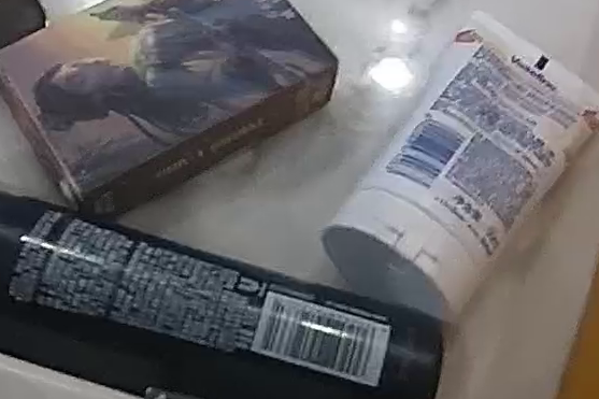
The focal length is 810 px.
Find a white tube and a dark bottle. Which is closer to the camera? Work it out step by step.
White tube: at (499, 124), depth ≈ 22.8 cm
Dark bottle: at (123, 309), depth ≈ 18.9 cm
Depths: 18.9 < 22.8
Closer to the camera: dark bottle
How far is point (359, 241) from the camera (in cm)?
20.8
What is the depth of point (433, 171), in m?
0.21
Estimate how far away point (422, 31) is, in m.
0.27
